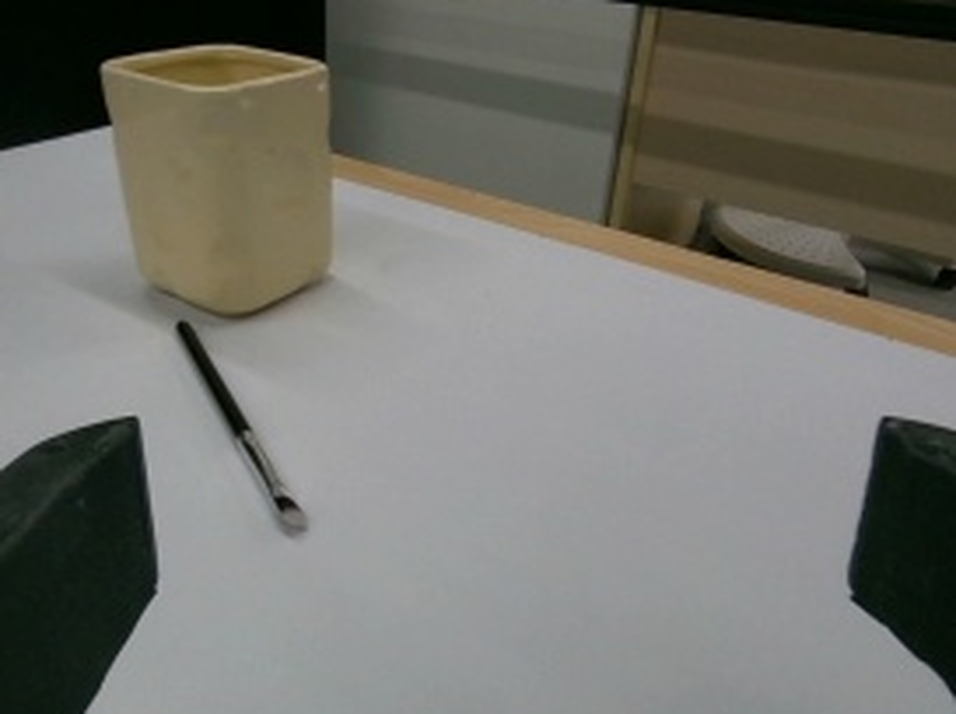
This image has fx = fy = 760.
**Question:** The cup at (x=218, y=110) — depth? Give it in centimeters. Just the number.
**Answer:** 31.1

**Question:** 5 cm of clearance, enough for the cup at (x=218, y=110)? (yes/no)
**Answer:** No.

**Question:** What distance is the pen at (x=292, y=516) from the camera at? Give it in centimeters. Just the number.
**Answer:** 25.0

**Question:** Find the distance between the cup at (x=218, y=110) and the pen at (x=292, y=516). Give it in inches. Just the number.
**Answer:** 6.8

